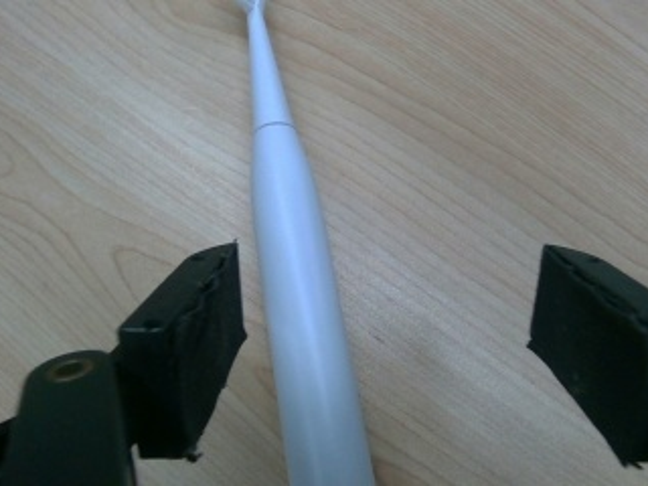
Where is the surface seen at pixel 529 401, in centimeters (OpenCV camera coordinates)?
(7.3, 5.6, 15.1)

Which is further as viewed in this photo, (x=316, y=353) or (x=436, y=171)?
(x=436, y=171)

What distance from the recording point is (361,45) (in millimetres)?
192

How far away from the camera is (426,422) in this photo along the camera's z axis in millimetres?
149

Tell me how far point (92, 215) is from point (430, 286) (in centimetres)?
12.9

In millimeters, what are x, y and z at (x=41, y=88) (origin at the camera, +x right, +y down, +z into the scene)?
(-115, -63, 186)

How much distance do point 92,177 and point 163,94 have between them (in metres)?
0.044

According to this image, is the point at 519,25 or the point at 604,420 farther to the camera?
the point at 519,25

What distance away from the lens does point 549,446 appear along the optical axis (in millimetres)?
147

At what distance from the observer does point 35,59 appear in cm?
19.0

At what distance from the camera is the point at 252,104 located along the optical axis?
0.557 feet

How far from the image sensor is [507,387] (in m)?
0.152

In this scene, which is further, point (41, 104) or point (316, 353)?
point (41, 104)

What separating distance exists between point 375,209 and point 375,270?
2.4 cm

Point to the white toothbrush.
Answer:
[300,335]

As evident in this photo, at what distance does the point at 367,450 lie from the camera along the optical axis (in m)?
0.135

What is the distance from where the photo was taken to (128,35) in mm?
193

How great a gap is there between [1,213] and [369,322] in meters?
0.143
